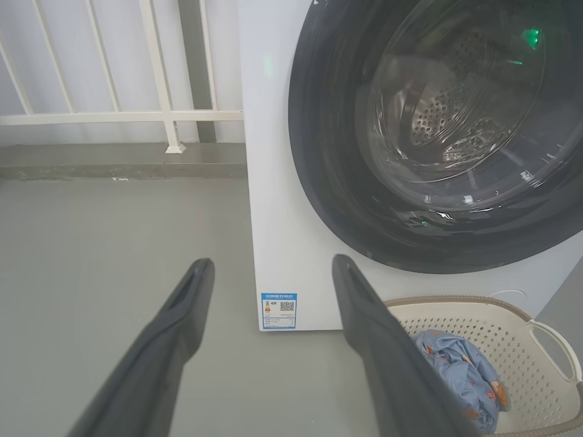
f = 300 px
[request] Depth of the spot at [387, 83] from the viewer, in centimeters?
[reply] 37.0 centimeters
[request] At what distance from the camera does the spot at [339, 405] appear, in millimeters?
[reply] 493 millimeters
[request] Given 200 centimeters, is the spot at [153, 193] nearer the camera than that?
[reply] Yes
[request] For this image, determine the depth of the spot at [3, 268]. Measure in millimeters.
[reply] 697 millimeters
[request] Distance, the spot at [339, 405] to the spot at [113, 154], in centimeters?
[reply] 110.8 centimeters
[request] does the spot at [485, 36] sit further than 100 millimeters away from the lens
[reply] Yes
